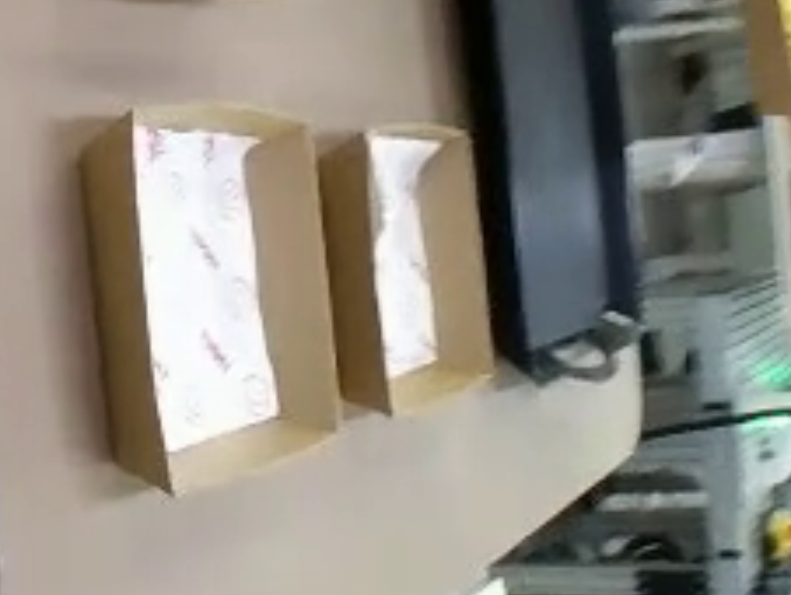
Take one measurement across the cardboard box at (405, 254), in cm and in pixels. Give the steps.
Physical size ≈ 15.2 cm
Edge pixels: (393, 126), (420, 404)
Apparent size = sqrt((420 - 393)^2 + (404 - 126)^2) = 279 px
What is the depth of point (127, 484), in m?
0.488
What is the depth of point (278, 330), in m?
0.579
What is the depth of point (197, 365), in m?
0.529
